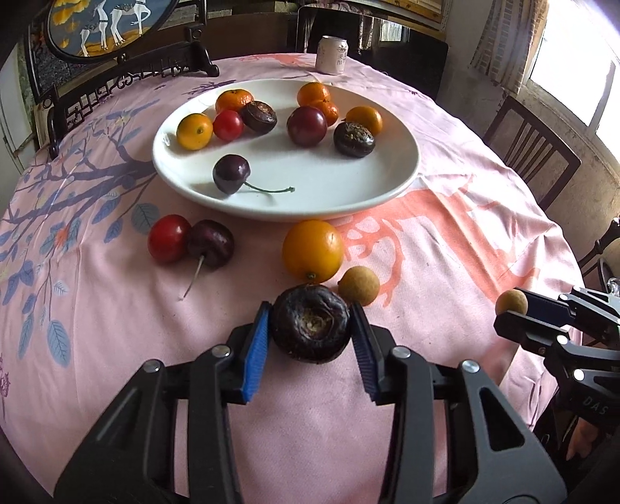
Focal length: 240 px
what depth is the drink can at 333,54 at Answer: roughly 376 mm
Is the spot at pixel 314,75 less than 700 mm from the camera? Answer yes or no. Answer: yes
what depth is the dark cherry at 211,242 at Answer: roughly 129 mm
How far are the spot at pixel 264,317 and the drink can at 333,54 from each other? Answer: roughly 515 mm
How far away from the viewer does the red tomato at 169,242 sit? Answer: roughly 128 mm
